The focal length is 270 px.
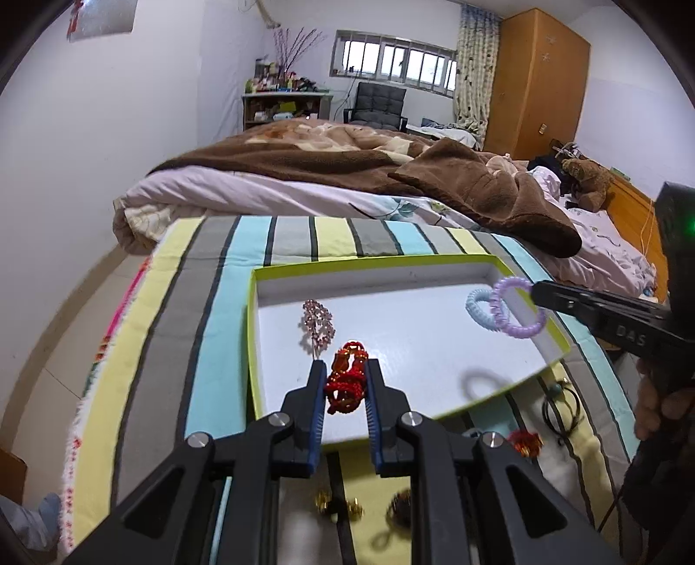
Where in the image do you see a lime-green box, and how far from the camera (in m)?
(254, 330), 0.187 m

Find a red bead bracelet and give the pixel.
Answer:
(348, 380)

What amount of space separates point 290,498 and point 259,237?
27.4cm

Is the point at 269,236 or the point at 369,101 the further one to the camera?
the point at 369,101

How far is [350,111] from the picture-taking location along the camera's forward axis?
203.1 centimetres

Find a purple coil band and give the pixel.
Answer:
[515,307]

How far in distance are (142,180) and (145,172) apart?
88.1 centimetres

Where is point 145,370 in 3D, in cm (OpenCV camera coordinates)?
(-15.8, 5.6, 16.5)

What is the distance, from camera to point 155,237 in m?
0.461

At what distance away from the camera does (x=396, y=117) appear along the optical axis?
195.0 cm

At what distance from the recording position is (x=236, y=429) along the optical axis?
15.1cm

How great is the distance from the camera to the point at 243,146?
23.72 inches

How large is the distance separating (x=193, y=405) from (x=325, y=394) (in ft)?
0.373

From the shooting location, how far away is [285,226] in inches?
13.00

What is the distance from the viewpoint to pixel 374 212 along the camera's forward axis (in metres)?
0.507

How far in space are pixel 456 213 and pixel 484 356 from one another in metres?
0.415

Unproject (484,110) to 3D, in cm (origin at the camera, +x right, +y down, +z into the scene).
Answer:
(128.9, -171.7, 172.6)

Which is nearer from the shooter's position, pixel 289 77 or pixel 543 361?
pixel 543 361

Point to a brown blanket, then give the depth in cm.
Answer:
(348, 161), 65.8 cm

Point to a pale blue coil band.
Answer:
(478, 307)

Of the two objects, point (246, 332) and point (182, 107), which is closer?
point (246, 332)

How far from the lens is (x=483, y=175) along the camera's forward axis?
0.596 m
